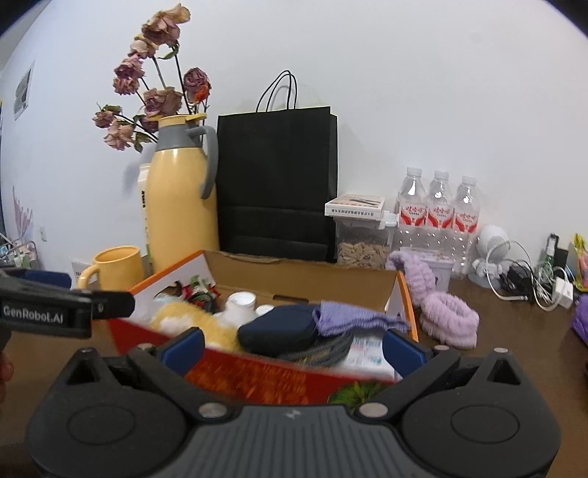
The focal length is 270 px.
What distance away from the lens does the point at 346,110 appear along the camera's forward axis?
52.1 centimetres

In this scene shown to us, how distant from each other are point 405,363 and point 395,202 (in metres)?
0.511

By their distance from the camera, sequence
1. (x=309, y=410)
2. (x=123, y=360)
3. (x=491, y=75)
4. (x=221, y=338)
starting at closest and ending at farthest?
(x=309, y=410) < (x=123, y=360) < (x=221, y=338) < (x=491, y=75)

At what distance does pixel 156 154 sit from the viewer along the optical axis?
41.6cm

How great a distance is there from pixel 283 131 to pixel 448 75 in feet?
1.306

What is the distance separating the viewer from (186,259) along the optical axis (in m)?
0.405

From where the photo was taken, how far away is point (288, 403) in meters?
0.213

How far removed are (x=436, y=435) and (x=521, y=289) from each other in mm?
610

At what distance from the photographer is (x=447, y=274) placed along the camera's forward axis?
1.480ft

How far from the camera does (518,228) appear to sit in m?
0.481

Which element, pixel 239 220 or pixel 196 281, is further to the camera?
pixel 239 220

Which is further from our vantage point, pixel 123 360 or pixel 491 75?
pixel 491 75

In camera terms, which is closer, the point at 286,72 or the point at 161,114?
the point at 161,114

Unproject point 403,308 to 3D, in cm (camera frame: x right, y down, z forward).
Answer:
(12.5, 4.9, 29.4)

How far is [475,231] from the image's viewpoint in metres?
0.486

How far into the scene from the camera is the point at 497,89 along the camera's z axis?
389 mm

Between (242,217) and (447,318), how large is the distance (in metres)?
0.428

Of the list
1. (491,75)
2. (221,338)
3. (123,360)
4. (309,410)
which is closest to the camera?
(309,410)

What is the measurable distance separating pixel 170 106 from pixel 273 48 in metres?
0.290

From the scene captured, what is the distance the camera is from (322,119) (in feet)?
1.430

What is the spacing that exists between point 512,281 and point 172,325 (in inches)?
25.46

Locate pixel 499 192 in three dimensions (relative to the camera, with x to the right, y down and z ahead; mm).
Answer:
(464, -164, 473)

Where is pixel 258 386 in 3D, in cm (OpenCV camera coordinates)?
(-3.0, 10.2, 21.4)
